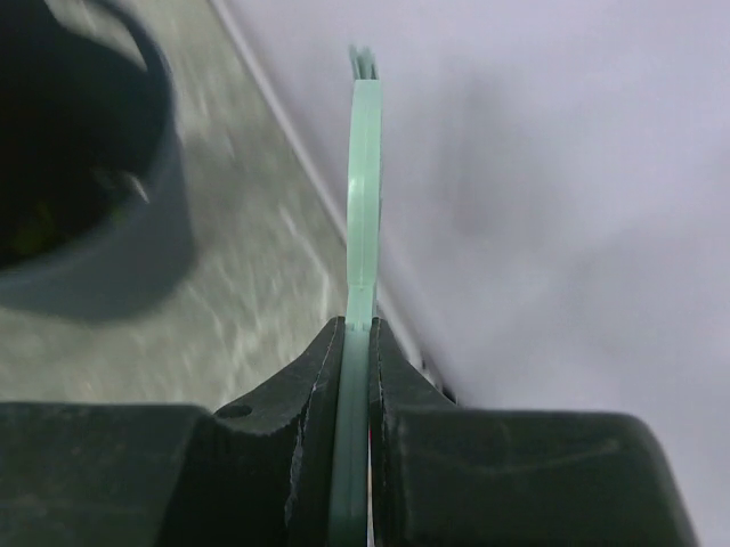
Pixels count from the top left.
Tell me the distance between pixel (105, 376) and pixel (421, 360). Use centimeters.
31.8 centimeters.
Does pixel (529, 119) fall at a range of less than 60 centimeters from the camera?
Yes.
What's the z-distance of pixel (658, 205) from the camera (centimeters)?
22.7 centimeters.
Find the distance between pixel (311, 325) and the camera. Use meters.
0.468 meters.
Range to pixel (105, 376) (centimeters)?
40.6 centimeters.
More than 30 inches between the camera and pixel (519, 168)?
No.
